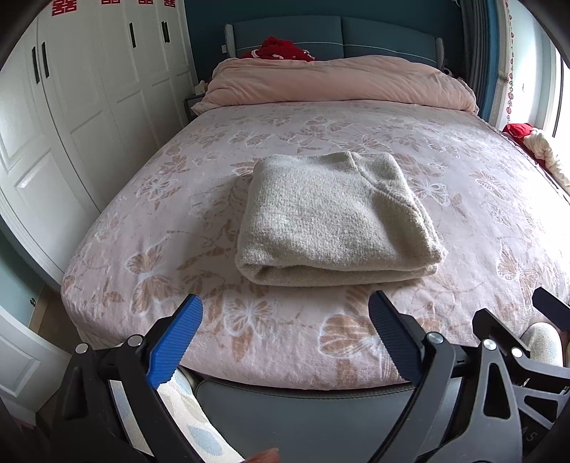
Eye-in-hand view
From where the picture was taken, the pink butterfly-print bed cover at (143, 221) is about three hundred sixty-three millimetres away.
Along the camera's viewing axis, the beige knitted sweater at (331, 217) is two hundred forty-four millimetres out.
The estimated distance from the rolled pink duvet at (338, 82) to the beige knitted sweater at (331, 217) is eight hundred ninety-two millimetres.
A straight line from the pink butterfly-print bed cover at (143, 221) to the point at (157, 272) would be one hundred forty-four millimetres long.
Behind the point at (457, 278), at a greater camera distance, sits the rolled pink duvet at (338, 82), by five hundred seventy-four millimetres.
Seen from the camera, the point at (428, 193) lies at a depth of three hundred sixty-three millimetres.
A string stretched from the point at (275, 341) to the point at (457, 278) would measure two hundred sixty millimetres.
